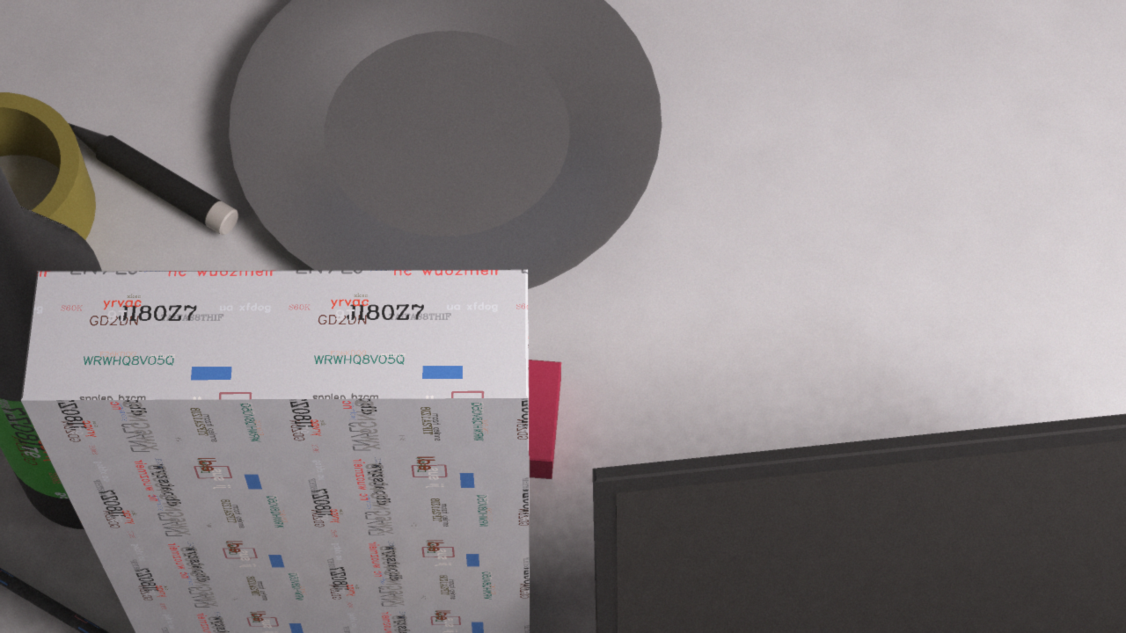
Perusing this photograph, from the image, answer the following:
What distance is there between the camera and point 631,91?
46.70 inches

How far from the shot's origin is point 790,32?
122.7cm

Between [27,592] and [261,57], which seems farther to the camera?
[261,57]

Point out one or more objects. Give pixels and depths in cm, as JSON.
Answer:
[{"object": "box", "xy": [293, 444], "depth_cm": 80.2}, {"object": "marker", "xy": [159, 180], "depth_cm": 115.5}]

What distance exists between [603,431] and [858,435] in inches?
5.30

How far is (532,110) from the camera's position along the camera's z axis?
3.916 feet

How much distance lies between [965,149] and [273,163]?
39.3 centimetres

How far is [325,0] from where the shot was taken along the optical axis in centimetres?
121.3

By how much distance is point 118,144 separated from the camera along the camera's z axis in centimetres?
116.5

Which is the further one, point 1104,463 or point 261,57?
point 261,57

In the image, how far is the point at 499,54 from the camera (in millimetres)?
1212

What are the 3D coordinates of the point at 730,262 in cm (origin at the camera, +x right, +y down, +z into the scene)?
(9.3, -3.0, 115.2)

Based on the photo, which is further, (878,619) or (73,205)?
(73,205)

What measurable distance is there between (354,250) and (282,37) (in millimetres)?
147

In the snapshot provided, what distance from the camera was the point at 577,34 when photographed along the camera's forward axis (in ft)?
3.96

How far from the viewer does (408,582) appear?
36.69 inches

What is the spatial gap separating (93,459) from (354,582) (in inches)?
6.37

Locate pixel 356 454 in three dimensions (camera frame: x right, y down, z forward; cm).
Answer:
(-8.0, 5.4, 81.1)
